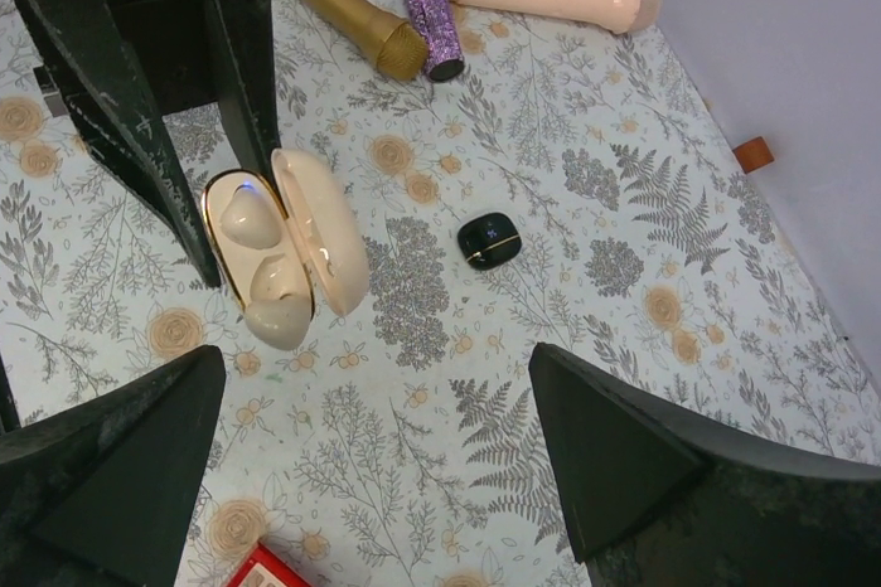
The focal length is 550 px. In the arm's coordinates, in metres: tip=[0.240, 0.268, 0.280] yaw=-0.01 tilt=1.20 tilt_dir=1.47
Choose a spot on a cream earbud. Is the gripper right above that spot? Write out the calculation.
Cream earbud: pixel (250, 221)
Spot straight below the gripper: (303, 427)
Error right in the picture ~ -0.036 m
Error up in the picture ~ 0.039 m
Picture right, in the arm's axes = (cos(yaw), sin(yaw)) = (cos(-0.01), sin(-0.01)) = (1.000, -0.010)
Picture up, in the arm's axes = (-sin(yaw), cos(yaw)) = (0.010, 1.000)
Move = error right * picture right + error up * picture up = -0.036 * (1.000, -0.010) + 0.039 * (0.010, 1.000) = (-0.036, 0.039) m
Target = tip + move = (0.240, 0.268) + (-0.036, 0.039) = (0.204, 0.307) m
Length of the move = sqrt((-0.036)**2 + 0.039**2) = 0.053 m
Lined up (within 0.02 m)? 0.053 >= 0.02, so no
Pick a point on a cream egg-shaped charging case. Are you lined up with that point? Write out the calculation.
Cream egg-shaped charging case: pixel (282, 237)
Spot straight below the gripper: (303, 427)
Error right in the picture ~ -0.027 m
Error up in the picture ~ 0.038 m
Picture right, in the arm's axes = (cos(yaw), sin(yaw)) = (cos(-0.01), sin(-0.01)) = (1.000, -0.010)
Picture up, in the arm's axes = (-sin(yaw), cos(yaw)) = (0.010, 1.000)
Move = error right * picture right + error up * picture up = -0.027 * (1.000, -0.010) + 0.038 * (0.010, 1.000) = (-0.027, 0.038) m
Target = tip + move = (0.240, 0.268) + (-0.027, 0.038) = (0.213, 0.306) m
Length of the move = sqrt((-0.027)**2 + 0.038**2) = 0.047 m
Lined up (within 0.02 m)? 0.047 >= 0.02, so no
